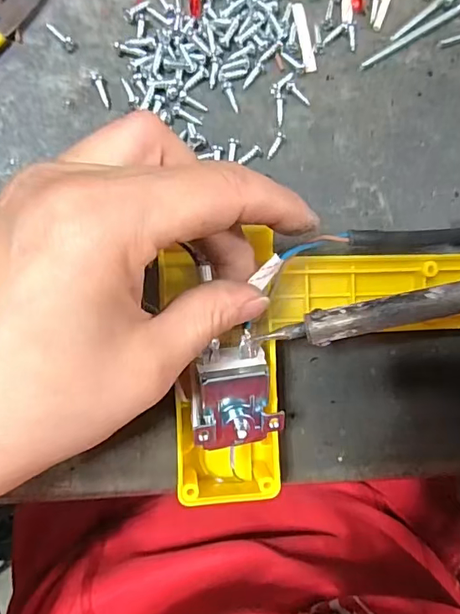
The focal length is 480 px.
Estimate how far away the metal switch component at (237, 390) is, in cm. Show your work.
Edge pixels: (246, 332), (246, 443)
Physical size ≈ 4.4 cm
Size in pixels = 443 - 332 = 111 px
Depth = focal length · physical size / size in pixels = 480 · 4.4 / 111 = 19.0 cm
